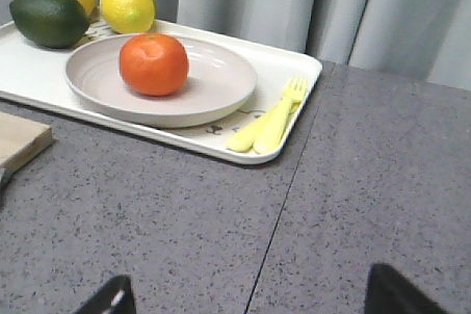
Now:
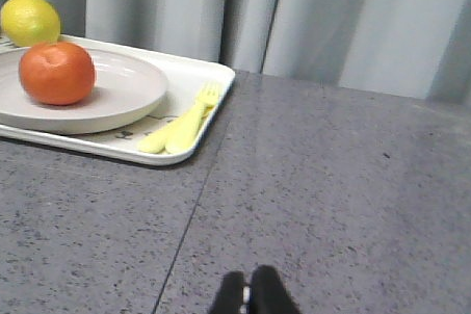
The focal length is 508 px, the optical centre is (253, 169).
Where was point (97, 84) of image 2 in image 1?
[189, 75]
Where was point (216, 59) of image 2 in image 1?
[303, 48]
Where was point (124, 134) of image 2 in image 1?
[213, 129]
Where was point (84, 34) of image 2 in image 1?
[176, 19]
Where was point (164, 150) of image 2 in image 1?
[252, 148]
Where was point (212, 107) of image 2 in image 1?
[299, 103]
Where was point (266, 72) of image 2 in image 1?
[353, 64]
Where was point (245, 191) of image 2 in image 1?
[330, 197]
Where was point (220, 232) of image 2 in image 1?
[305, 240]
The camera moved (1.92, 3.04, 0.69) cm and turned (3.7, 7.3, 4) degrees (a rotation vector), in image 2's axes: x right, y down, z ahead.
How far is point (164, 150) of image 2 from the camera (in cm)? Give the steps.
Same point in image 1: (252, 148)
Lens distortion: small
Without the rotation = (252, 148) rotated by (-3.7, -7.3, -4) degrees = (187, 183)
Disparity in y = 183 − 150 = 33 px
Pixels from centre = 183 − 169 = 14 px
Depth = (focal length × move down − pixels from centre × move ahead) ÷ disparity = (508 × 3.04 − 14 × 0.69) ÷ 33 = (1544.32 − 9.66) ÷ 33 = 1534.66 ÷ 33 = 46.5 cm
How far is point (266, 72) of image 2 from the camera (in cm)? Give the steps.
Same point in image 1: (353, 64)
Lens distortion: small
Without the rotation = (353, 64) rotated by (-3.7, -7.3, -4) degrees = (280, 95)
Disparity in y = 95 − 72 = 23 px
Pixels from centre = 95 − 169 = -74 px
Depth = (focal length × move down − pixels from centre × move ahead) ÷ disparity = (508 × 3.04 − (-74) × 0.69) ÷ 23 = (1544.32 − (-51.06)) ÷ 23 = 1595.38 ÷ 23 = 69.4 cm
